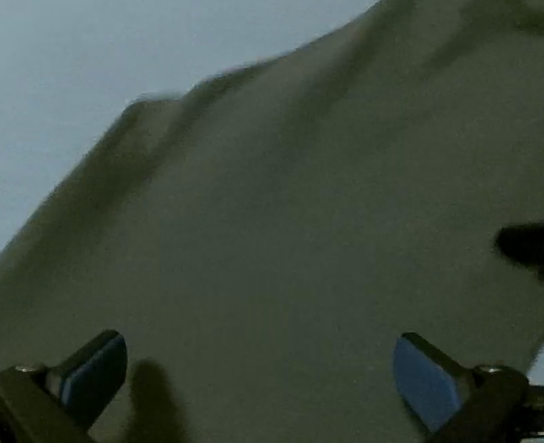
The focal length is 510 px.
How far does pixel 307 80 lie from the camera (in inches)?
9.67

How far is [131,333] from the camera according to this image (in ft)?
0.580

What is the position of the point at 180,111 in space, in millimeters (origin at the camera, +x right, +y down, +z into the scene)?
(-43, -51, 231)

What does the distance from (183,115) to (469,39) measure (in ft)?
0.590

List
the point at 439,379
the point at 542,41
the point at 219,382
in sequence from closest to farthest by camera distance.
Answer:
the point at 439,379 → the point at 219,382 → the point at 542,41

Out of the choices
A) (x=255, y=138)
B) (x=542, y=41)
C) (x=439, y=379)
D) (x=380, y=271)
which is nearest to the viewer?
(x=439, y=379)

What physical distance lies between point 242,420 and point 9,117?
210mm

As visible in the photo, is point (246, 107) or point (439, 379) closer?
point (439, 379)

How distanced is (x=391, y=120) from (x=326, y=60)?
0.155 feet

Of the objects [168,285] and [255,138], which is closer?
[168,285]

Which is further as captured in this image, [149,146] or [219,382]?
[149,146]

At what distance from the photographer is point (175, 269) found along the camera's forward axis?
7.58 inches

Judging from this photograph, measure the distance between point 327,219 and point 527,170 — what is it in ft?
0.359

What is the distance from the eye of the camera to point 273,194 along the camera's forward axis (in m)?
0.214

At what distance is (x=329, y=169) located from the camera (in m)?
0.223

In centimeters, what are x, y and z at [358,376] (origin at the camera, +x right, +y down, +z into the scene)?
(3.1, 5.5, 17.4)

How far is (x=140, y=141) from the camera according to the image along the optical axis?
218 millimetres

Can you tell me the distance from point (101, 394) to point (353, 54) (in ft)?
0.684

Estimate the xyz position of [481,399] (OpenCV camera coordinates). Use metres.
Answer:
(0.041, 0.035, 0.089)

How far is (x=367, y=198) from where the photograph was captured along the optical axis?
217 millimetres

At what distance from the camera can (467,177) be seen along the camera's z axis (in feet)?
0.741

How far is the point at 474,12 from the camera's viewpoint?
0.282 m

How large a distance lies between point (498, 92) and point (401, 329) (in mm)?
157
